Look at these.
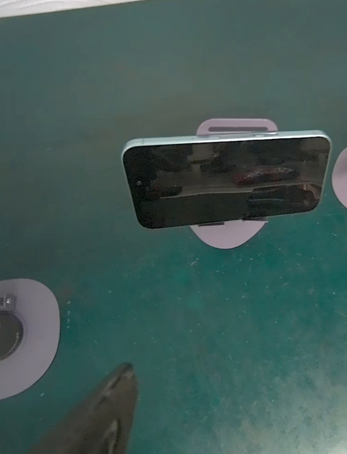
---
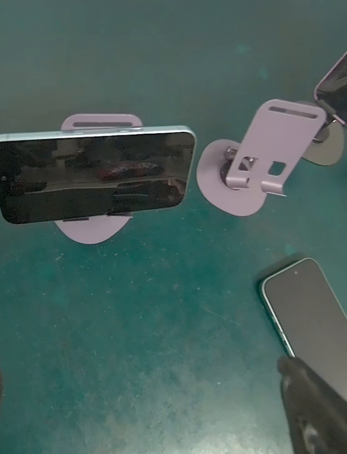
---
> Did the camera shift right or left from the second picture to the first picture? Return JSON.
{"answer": "left"}
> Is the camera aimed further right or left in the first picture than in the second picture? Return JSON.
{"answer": "left"}
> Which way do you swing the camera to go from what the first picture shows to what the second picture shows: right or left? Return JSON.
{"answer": "right"}
